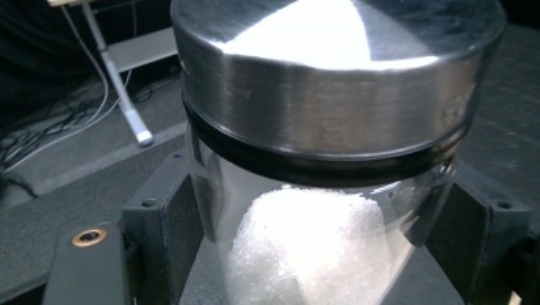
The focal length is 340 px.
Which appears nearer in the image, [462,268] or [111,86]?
[462,268]

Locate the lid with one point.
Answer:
(340, 57)

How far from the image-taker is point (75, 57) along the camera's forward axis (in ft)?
6.55

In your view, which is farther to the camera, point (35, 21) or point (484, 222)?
point (35, 21)

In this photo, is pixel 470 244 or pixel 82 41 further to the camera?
pixel 82 41

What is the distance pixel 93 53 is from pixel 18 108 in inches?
20.46

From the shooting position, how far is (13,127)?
6.491 ft

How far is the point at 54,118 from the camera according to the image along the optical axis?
81.51 inches

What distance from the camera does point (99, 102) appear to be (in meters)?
2.15

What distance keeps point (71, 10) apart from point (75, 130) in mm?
653

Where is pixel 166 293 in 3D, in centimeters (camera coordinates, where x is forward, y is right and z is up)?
(7.6, -2.3, -3.1)

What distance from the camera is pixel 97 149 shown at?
1.78 meters

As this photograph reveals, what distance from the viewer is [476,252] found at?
72 mm

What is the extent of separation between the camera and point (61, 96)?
6.777 ft

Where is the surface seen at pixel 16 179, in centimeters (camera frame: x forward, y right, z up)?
(165.7, -121.4, -12.7)

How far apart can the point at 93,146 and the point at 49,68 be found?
0.55m

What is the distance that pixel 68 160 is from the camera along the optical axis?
1.74 meters

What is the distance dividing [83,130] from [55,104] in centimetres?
35.6
